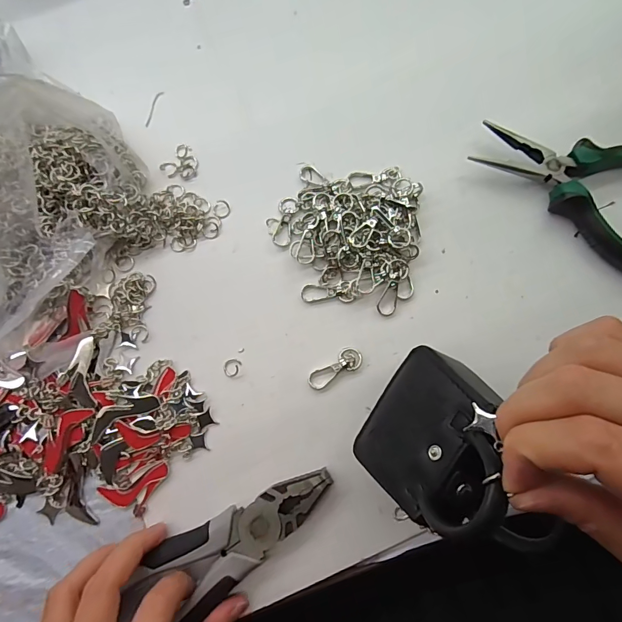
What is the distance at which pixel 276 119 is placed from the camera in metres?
0.318

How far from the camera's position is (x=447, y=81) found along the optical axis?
0.330 m

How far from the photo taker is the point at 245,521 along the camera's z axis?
0.792 ft

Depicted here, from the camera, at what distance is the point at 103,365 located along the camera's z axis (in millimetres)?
275

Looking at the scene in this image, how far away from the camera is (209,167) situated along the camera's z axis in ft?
1.012

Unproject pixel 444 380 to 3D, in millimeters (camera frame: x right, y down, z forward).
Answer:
(68, 35, 202)

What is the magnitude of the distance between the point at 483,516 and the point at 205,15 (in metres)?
0.410

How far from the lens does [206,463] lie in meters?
0.264

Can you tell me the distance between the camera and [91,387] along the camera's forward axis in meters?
0.270

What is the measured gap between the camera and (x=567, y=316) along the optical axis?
0.279 m

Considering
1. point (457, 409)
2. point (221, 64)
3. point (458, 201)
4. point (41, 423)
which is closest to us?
point (457, 409)

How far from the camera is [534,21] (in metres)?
0.341

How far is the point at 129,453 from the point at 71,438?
40 millimetres

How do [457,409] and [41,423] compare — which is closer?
[457,409]

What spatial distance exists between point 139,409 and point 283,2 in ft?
1.136

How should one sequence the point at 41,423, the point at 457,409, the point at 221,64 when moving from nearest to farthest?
the point at 457,409
the point at 41,423
the point at 221,64

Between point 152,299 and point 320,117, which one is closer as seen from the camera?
point 152,299

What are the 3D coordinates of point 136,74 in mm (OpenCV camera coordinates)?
(-142, -193, 326)

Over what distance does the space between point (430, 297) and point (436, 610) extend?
0.211m

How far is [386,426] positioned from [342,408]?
0.169ft

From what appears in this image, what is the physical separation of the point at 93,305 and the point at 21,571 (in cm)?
17.3

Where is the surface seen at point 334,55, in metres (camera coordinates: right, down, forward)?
(0.019, -0.211, 0.330)

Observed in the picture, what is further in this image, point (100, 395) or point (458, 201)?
point (458, 201)
